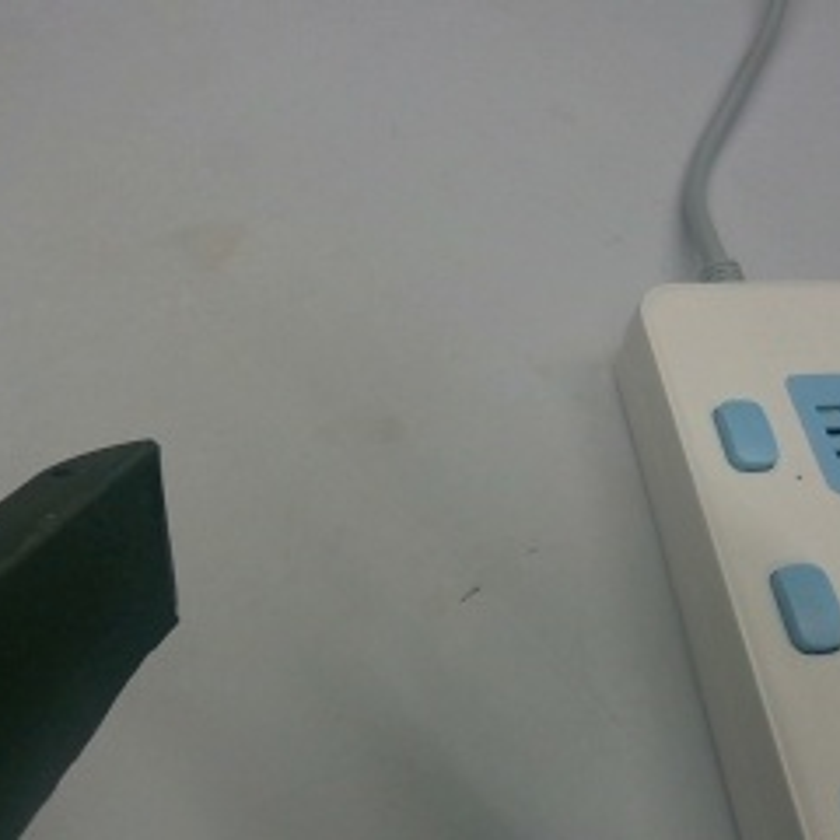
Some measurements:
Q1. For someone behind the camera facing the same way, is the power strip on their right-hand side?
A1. yes

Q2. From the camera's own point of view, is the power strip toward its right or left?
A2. right

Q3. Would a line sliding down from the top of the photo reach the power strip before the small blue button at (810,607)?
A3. yes

